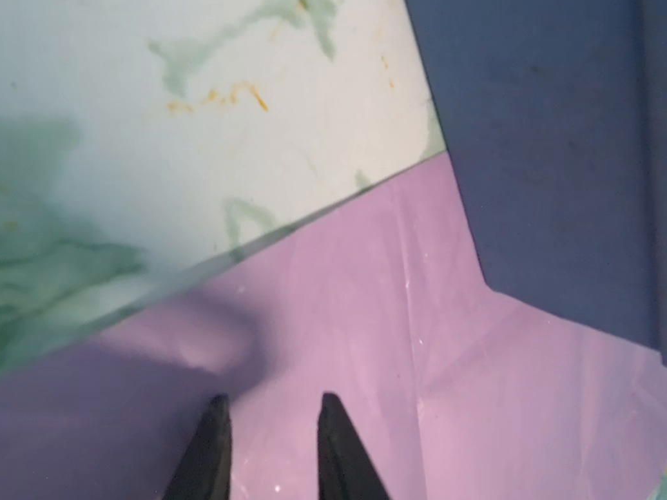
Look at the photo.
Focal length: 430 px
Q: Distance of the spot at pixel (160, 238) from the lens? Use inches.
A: 3.2 inches.
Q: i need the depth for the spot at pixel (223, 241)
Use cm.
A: Looks like 9.1 centimeters.
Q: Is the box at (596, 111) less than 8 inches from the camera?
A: yep
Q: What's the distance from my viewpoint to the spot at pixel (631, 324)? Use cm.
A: Roughly 13.9 centimeters from the viewpoint.
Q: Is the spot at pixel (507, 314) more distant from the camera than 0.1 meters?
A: yep
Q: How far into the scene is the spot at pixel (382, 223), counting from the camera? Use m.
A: Depth: 0.125 meters.
